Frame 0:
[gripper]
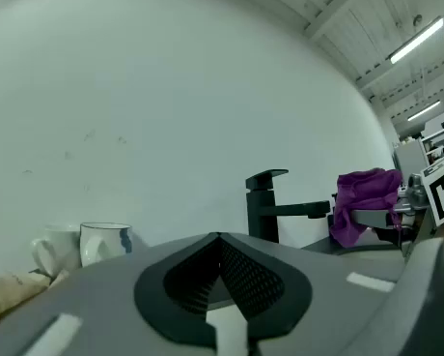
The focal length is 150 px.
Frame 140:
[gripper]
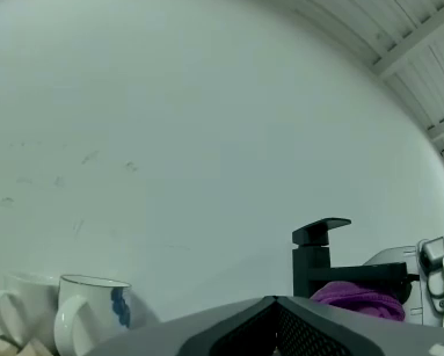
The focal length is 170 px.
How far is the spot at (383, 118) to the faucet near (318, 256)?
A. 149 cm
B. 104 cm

B

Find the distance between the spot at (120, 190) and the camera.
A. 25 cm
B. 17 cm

A

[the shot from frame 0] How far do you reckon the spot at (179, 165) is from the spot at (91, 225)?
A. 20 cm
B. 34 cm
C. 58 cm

A

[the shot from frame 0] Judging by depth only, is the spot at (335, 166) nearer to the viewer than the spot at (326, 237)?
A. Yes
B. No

B

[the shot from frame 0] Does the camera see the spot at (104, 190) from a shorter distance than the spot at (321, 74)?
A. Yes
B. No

A

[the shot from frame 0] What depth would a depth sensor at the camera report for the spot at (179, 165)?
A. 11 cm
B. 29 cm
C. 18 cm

B

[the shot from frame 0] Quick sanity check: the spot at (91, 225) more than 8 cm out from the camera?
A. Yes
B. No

A

